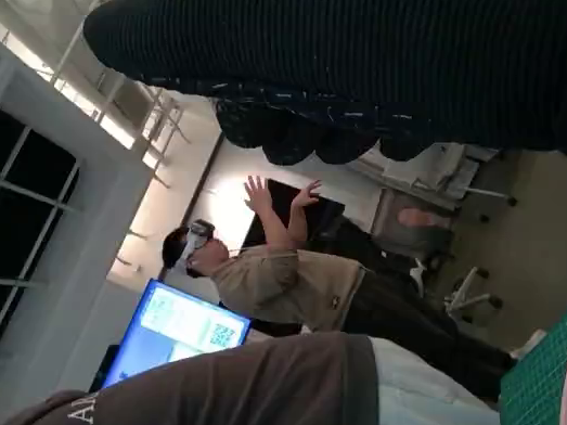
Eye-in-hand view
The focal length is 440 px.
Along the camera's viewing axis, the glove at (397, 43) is 6.4 centimeters out.
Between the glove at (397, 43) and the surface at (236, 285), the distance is 132.9 centimeters.
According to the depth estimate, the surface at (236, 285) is 135.9 centimeters from the camera.
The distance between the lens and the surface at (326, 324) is 129.5 centimeters.
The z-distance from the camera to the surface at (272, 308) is 135.8 centimeters.
